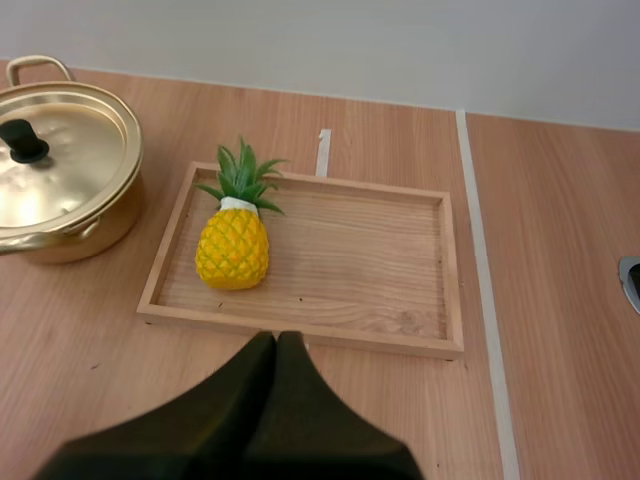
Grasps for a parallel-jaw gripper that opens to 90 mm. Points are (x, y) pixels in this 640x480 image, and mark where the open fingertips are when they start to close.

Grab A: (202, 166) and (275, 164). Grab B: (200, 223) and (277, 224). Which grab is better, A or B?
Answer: B

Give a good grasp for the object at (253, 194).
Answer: [[199, 218], [276, 216]]

